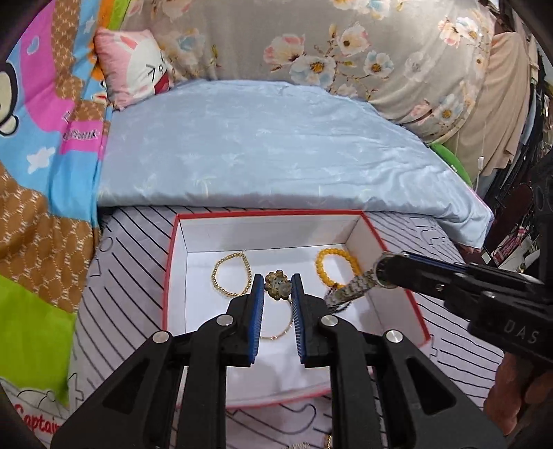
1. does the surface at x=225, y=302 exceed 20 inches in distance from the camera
No.
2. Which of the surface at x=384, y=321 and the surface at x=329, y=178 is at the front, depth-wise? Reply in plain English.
In the depth comparison of the surface at x=384, y=321 and the surface at x=329, y=178, the closer one is the surface at x=384, y=321.
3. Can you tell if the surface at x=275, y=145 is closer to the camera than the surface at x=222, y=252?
No.
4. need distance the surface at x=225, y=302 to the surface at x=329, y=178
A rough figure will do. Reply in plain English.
The 3D distance between the surface at x=225, y=302 and the surface at x=329, y=178 comes to 10 inches.
